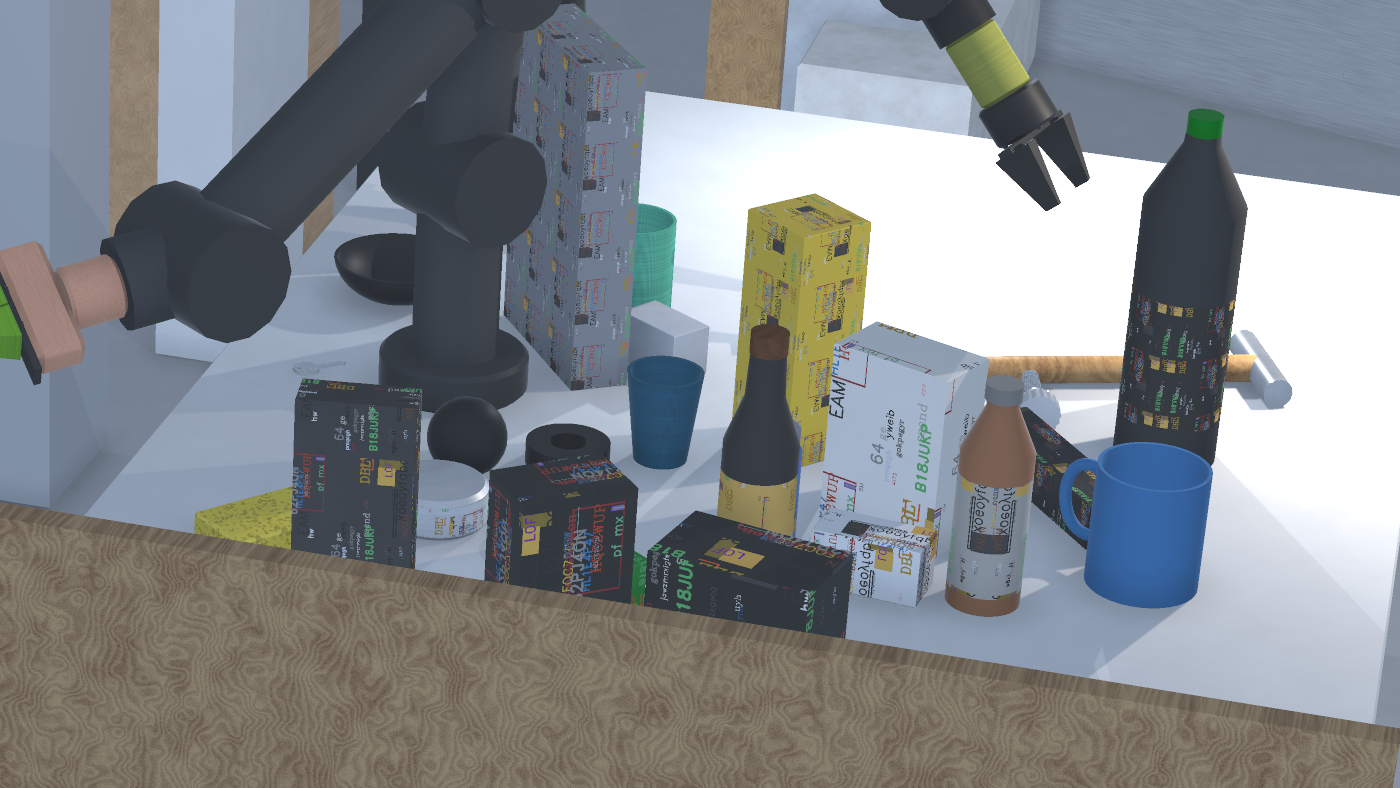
Prompt: how far away is the bottle at (992,506) from the camera in this shot
Measure in m. Format: JSON
Response: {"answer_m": 3.12}

Prompt: How far is the spot at pixel (1179,35) from me, looking through this camera in m? Format: JSON
Response: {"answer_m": 6.55}

Prompt: Does the box at (881,554) lie beyond 2.2 meters of the camera? Format: JSON
Response: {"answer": true}

Prompt: Estimate the real-world distance between the can at (450,500) and the bottle at (992,506). Measure in m. Format: JSON
Response: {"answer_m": 0.43}

